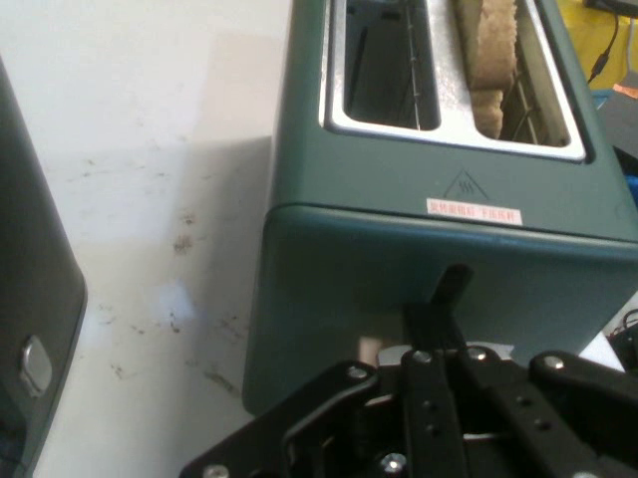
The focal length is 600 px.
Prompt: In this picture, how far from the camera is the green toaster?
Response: About 18.8 centimeters.

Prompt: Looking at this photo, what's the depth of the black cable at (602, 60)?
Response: About 110.3 centimeters.

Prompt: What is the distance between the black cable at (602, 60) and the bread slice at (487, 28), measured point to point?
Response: About 102.9 centimeters.

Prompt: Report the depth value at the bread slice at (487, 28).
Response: About 21.3 centimeters.

